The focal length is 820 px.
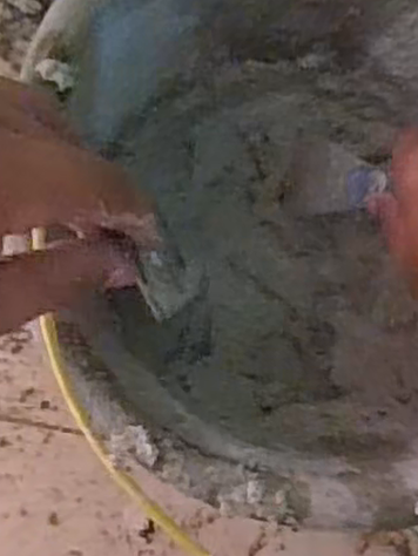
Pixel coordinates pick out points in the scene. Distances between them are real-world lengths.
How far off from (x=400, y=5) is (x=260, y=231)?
0.533 feet

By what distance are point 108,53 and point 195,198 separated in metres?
0.141

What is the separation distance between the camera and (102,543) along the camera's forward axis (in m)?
0.515

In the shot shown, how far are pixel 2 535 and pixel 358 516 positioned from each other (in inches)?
10.58

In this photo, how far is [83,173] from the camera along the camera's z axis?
0.264 m

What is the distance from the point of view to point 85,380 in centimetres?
34.4

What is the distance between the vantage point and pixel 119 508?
52.1 centimetres

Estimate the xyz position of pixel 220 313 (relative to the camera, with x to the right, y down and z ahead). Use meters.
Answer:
(0.008, 0.024, 0.531)

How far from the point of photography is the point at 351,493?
0.340m

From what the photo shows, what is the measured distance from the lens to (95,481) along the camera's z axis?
522 mm

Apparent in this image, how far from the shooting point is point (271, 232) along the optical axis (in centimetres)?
54.1

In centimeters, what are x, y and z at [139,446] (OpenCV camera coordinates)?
(-2.9, 7.0, 33.7)

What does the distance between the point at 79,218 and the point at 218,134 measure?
10.90 inches

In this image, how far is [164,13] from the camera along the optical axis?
0.420 meters

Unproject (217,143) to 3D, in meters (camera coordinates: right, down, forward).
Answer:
(0.007, -0.081, 0.532)

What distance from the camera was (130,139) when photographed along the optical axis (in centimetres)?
46.1
